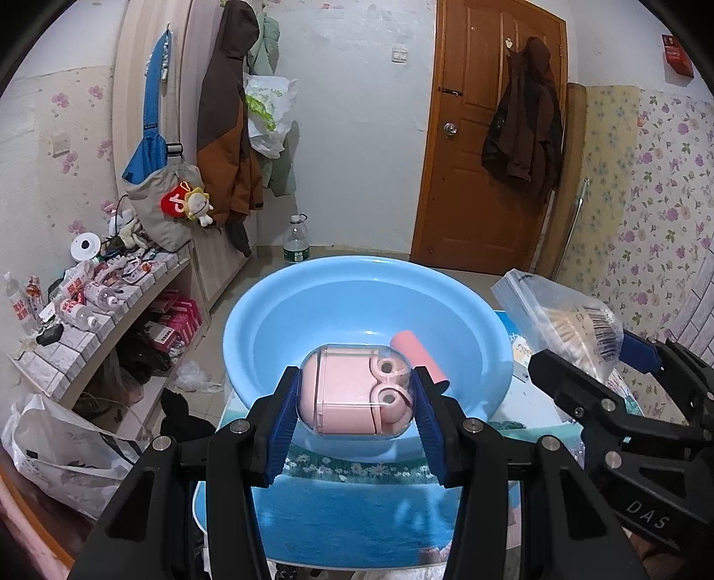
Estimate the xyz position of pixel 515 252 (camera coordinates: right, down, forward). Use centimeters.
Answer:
(108.6, -33.7, 163.0)

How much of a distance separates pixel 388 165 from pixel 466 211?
540 millimetres

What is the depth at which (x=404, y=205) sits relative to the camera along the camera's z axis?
5.022 ft

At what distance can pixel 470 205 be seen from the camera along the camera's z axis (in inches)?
58.33

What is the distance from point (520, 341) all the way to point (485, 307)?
130 mm

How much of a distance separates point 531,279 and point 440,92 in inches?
60.87

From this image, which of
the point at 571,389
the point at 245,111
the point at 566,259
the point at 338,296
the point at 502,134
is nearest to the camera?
the point at 571,389

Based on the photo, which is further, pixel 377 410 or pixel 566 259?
pixel 566 259

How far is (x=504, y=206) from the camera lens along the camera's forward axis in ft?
4.77

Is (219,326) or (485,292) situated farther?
(485,292)

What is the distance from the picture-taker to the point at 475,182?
4.586 feet

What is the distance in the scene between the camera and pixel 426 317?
32.1 centimetres

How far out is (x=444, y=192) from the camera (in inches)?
57.24

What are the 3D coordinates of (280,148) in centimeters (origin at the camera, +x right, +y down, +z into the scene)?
(-32.0, -64.5, 99.5)

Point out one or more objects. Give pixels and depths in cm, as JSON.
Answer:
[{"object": "pink case", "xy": [344, 393], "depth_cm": 9.6}, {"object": "blue basin", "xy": [250, 330], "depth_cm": 23.6}]

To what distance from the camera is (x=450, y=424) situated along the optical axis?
3.03 inches

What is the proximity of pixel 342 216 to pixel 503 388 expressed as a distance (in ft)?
5.06

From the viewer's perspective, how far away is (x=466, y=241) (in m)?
1.62
